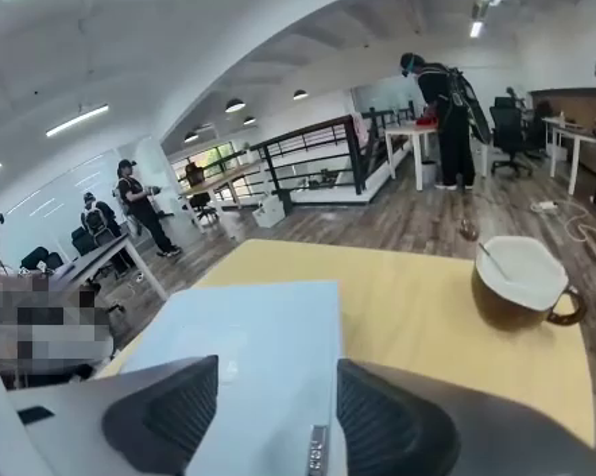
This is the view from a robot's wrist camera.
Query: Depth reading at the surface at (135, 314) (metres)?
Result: roughly 1.71m
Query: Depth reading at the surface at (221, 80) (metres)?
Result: roughly 2.61m
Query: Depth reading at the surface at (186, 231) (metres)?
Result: roughly 3.67m
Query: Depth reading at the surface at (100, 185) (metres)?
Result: roughly 3.32m
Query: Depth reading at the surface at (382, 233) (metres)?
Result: roughly 1.76m
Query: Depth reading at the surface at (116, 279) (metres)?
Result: roughly 2.73m
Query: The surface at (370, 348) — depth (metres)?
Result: roughly 0.20m
